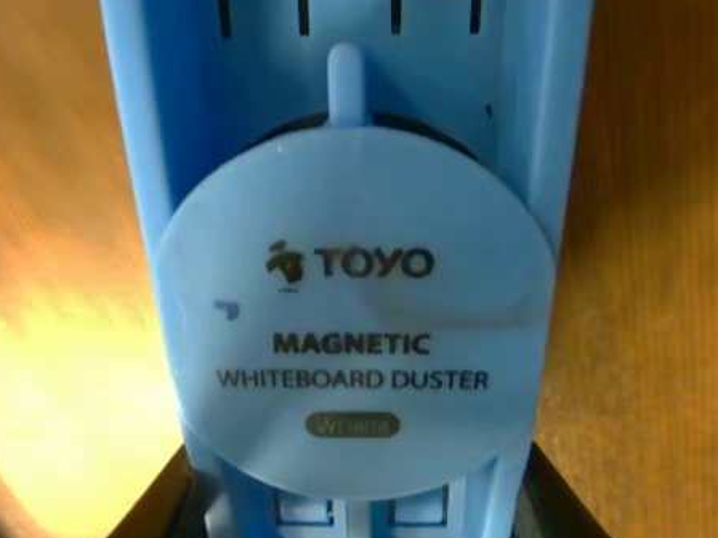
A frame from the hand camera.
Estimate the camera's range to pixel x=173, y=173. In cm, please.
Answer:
6.1
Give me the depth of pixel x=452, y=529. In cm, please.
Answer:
8.1
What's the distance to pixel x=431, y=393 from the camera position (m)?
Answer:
0.061
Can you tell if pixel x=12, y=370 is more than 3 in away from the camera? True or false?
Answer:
True
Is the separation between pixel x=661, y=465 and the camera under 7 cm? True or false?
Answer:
False
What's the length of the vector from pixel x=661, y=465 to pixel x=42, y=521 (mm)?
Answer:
195
